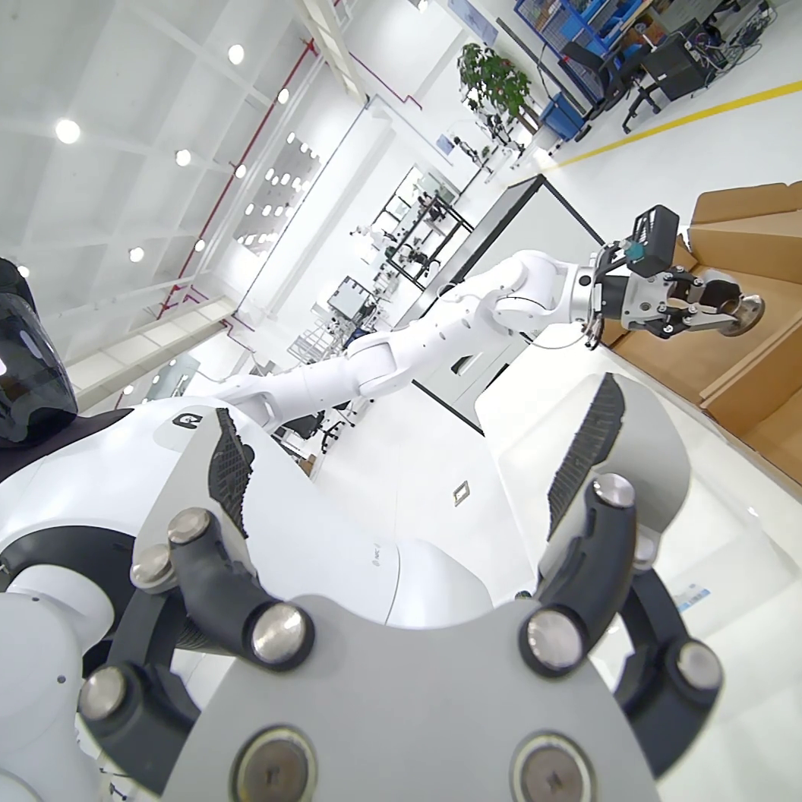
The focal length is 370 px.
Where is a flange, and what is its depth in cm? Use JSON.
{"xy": [746, 311], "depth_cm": 40.0}
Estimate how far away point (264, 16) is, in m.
4.002
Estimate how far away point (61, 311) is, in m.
4.356
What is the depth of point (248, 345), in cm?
607.2
